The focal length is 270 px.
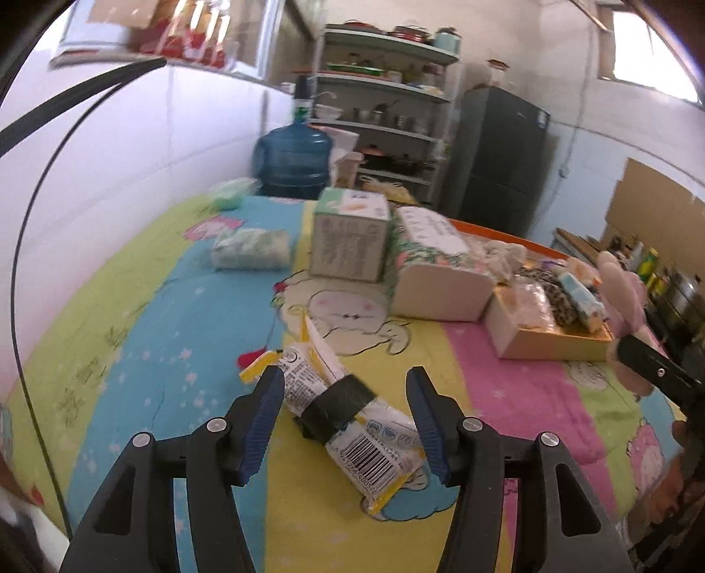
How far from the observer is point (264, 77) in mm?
835

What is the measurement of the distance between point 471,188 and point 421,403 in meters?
1.999

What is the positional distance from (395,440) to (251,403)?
0.216 ft

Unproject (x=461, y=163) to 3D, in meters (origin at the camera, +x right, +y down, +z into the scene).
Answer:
(0.865, -1.049, 1.739)

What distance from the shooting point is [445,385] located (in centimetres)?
17.7

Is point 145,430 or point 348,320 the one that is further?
point 348,320

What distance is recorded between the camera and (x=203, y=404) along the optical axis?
0.140 meters

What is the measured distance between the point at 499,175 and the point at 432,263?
6.416 feet

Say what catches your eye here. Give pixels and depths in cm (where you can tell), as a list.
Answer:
- dark fridge (498, 159): 152.2 cm
- yellow-white tissue packet (373, 457): 10.7 cm
- wrapped tissue pack (251, 249): 24.3 cm
- blue water jug (293, 161)
- tray (542, 344): 18.8 cm

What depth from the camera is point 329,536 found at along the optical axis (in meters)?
0.094

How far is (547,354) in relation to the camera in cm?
19.7

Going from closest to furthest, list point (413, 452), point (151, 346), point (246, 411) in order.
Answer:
point (246, 411) < point (413, 452) < point (151, 346)

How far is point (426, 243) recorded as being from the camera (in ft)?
0.696

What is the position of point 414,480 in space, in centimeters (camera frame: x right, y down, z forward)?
(3.6, 9.7, 12.3)

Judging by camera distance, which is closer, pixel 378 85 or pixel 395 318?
pixel 395 318

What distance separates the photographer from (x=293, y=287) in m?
0.240

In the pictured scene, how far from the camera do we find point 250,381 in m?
0.149

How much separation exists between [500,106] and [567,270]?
1.778 metres
